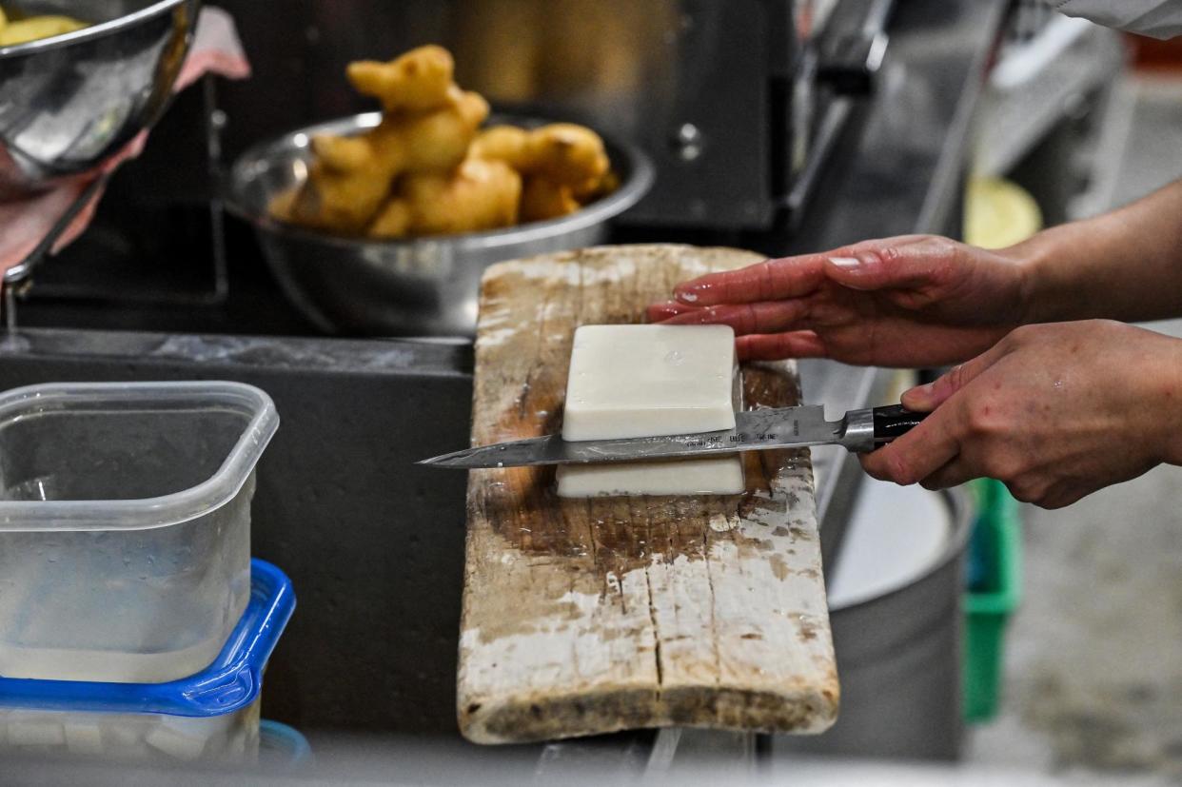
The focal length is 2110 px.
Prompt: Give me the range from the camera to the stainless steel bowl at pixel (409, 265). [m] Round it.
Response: 1.44 m.

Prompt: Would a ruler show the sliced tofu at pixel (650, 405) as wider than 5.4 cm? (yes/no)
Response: yes

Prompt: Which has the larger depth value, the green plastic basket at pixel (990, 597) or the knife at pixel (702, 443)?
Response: The green plastic basket sits farther back.

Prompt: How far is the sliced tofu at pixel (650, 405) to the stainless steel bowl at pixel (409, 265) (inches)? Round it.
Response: My estimate is 14 in.

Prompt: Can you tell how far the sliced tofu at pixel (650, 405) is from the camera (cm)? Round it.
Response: Maybe 113 cm.

